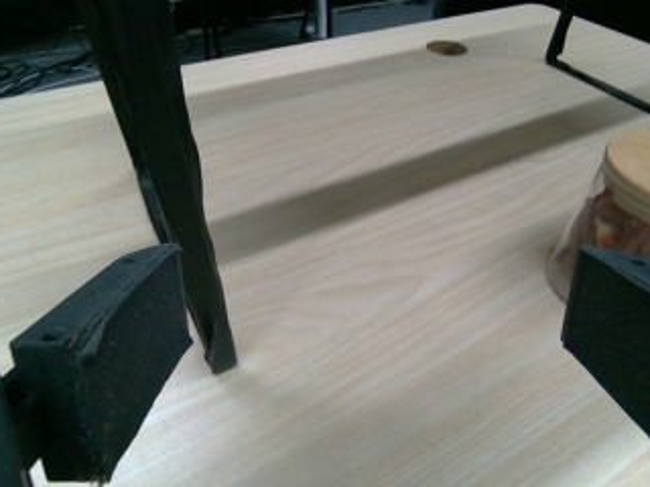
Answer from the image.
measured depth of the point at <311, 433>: 0.201 m
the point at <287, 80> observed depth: 0.456 m
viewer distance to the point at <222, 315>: 0.189 m
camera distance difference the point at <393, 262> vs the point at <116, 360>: 0.207 m
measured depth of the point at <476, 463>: 0.192 m
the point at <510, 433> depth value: 0.202 m
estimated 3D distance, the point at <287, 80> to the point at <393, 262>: 0.269 m
